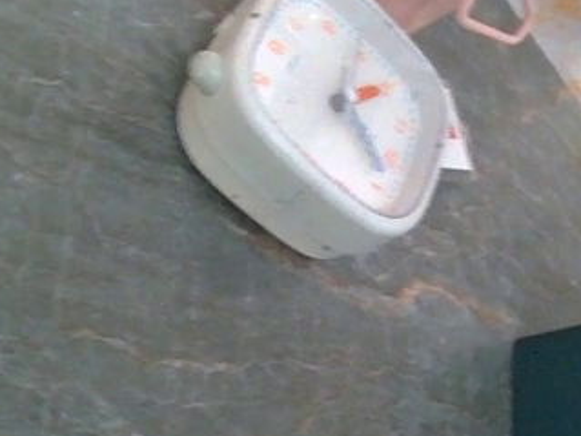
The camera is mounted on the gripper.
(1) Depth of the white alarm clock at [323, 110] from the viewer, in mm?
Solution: 246 millimeters
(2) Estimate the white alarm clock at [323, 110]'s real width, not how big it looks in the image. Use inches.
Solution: 3.7 inches
